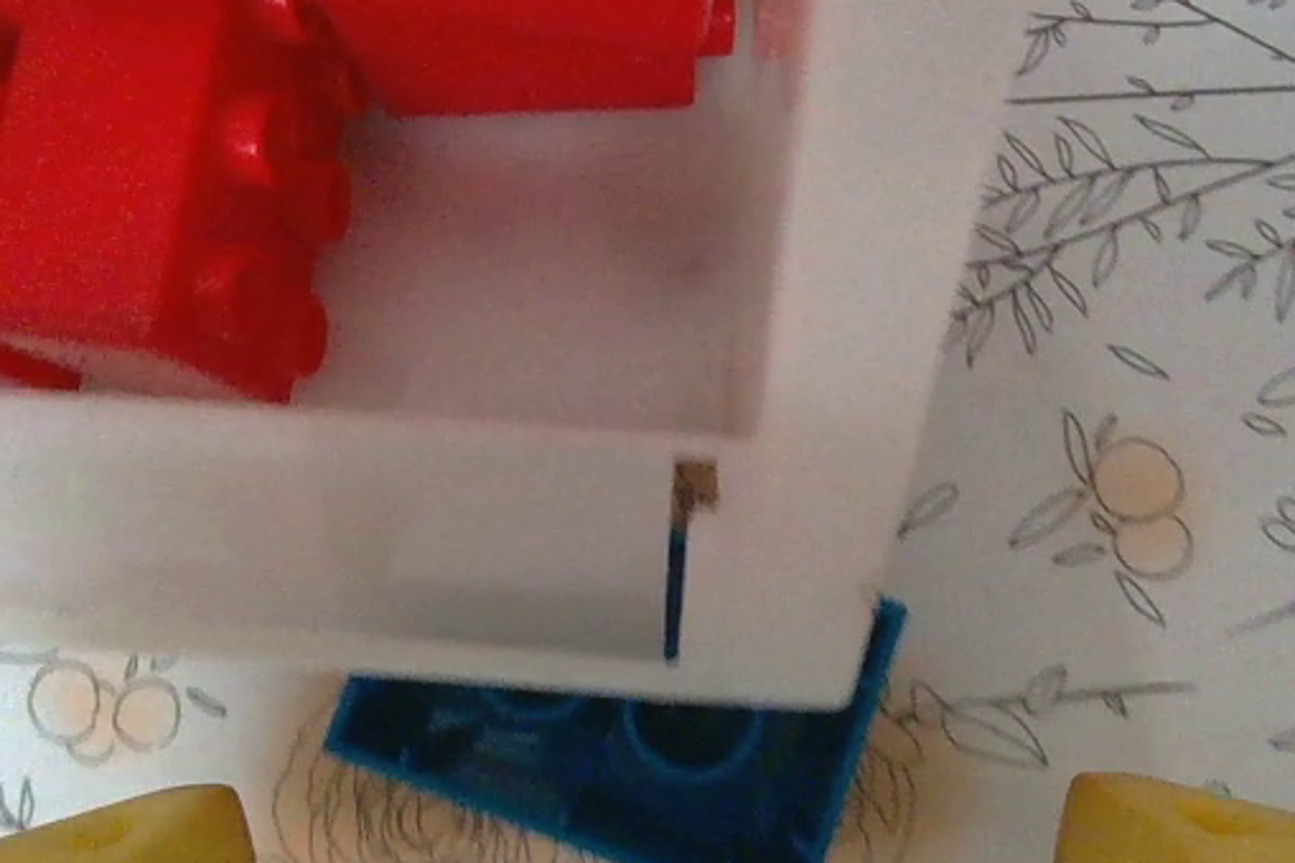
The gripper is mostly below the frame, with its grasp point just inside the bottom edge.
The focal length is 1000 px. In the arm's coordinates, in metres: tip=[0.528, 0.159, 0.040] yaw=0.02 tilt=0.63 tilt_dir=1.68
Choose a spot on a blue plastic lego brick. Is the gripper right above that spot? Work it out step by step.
Blue plastic lego brick: at (718, 803)
Spot straight below the gripper: (656, 831)
Error right in the picture: about 0.006 m
Error up in the picture: about 0.003 m
Picture right, in the arm's axes = (cos(yaw), sin(yaw)) = (cos(0.02), sin(0.02)) = (1.000, 0.020)
Picture up, in the arm's axes = (-sin(yaw), cos(yaw)) = (-0.020, 1.000)
Move = error right * picture right + error up * picture up = 0.006 * (1.000, 0.020) + 0.003 * (-0.020, 1.000) = (0.006, 0.003) m
Target = tip + move = (0.528, 0.159) + (0.006, 0.003) = (0.534, 0.162) m
Length of the move = sqrt(0.006^2 + 0.003^2) = 0.007 m
Lined up (within 0.02 m)? 0.007 < 0.02, so yes
